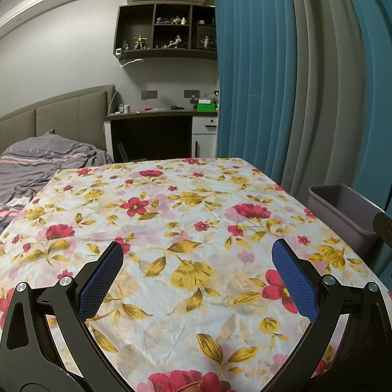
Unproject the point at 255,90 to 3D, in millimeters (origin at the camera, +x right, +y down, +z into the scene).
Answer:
(319, -570, 838)

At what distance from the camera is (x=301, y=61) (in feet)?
1.508

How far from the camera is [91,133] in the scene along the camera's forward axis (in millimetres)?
1431

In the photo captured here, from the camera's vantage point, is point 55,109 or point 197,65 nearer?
point 55,109

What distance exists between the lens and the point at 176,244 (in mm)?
310

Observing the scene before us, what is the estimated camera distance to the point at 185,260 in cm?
27.9

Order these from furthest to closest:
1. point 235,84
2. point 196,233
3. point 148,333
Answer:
point 235,84 > point 196,233 > point 148,333

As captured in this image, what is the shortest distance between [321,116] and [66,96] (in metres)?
2.169

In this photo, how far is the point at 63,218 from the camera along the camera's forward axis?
0.351 m

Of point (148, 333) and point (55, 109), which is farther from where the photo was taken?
point (55, 109)

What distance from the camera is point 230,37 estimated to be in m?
0.942

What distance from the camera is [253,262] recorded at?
0.273 metres

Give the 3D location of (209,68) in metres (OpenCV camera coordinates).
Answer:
(0.147, -1.411, 1.684)

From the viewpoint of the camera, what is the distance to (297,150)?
0.606m

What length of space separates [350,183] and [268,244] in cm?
45.3

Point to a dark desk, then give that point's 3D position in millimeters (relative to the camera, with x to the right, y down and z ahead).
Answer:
(157,132), at (-351, -574, 1580)

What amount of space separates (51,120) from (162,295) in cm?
199.4

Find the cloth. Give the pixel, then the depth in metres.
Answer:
(169, 217), 0.380 metres

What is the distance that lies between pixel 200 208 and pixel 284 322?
0.294 metres
